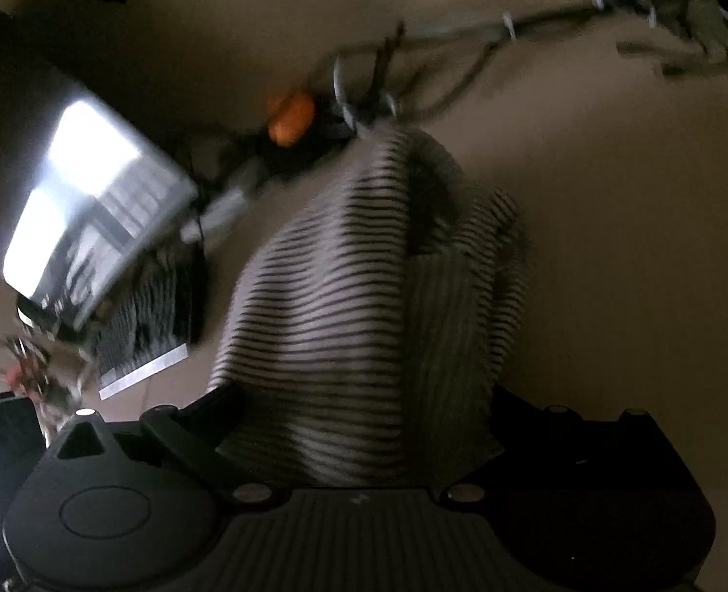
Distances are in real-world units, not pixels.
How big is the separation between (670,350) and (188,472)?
169mm

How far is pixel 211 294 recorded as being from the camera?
0.391m

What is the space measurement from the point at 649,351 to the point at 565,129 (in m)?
0.145

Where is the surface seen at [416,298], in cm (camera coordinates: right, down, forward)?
(1.6, 0.1, 10.9)

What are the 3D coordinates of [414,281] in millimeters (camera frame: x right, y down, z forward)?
(15, -5, 110)

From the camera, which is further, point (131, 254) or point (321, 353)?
point (131, 254)

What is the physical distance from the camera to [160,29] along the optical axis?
26.3 centimetres

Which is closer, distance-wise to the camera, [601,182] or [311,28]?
[601,182]

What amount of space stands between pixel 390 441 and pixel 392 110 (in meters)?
0.300

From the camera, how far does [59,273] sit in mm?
477

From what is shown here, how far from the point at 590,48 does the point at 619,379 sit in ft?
0.802

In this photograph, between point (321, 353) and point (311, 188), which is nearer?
point (321, 353)

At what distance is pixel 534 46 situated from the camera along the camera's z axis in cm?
22.4

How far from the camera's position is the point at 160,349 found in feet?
1.208

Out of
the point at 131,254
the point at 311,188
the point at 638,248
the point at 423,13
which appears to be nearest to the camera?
the point at 638,248

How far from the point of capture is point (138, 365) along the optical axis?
1.351ft

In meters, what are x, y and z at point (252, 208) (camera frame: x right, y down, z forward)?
(-0.134, -0.106, 0.414)

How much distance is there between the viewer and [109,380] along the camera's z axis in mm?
500

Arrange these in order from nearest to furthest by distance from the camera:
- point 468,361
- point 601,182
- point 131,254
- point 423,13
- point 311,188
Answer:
point 468,361
point 601,182
point 423,13
point 311,188
point 131,254

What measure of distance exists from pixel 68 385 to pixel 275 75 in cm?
107.4

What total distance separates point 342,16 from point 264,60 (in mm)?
98

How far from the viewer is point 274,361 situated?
118mm

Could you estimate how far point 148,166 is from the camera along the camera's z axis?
0.287 m
